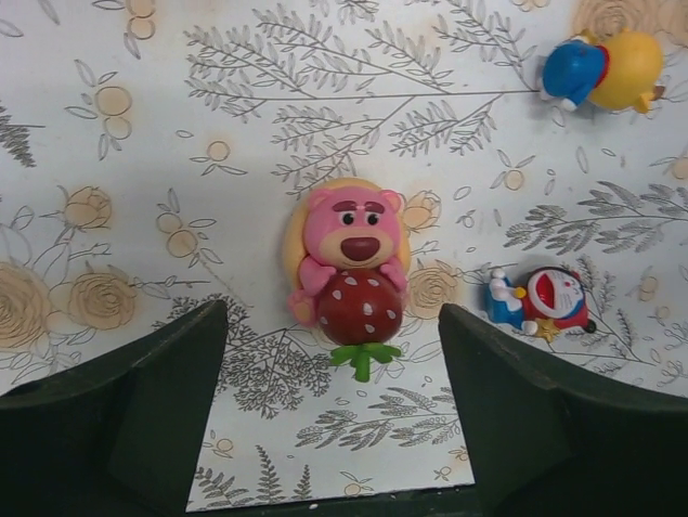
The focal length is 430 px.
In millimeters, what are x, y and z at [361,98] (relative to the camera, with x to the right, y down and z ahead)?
(7, -67, 177)

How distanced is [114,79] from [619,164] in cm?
22.5

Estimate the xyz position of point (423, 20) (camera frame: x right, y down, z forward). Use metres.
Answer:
(0.032, -0.097, 0.173)

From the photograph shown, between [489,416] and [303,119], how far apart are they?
0.428 feet

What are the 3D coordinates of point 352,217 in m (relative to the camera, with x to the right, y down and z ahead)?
(0.003, -0.015, 0.153)

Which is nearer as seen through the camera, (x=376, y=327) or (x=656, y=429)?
(x=656, y=429)

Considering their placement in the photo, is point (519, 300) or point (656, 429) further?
point (519, 300)

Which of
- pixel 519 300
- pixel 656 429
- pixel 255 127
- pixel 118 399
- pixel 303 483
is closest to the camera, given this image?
pixel 656 429

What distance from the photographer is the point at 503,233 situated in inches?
7.96

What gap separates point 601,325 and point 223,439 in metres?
0.203

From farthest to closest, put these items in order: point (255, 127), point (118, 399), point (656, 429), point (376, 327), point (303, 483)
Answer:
1. point (303, 483)
2. point (255, 127)
3. point (376, 327)
4. point (118, 399)
5. point (656, 429)

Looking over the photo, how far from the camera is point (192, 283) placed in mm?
184

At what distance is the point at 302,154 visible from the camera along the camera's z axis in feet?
0.586

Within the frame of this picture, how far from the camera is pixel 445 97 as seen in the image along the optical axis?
182mm

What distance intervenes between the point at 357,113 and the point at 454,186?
0.055 meters

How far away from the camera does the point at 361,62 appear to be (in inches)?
6.82

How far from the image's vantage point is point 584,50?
6.54 inches

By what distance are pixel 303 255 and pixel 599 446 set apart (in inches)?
4.76

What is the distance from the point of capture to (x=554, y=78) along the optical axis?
0.565 feet

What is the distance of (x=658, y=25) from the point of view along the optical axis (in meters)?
0.190

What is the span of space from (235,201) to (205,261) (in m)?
0.030

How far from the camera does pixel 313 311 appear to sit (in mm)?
159
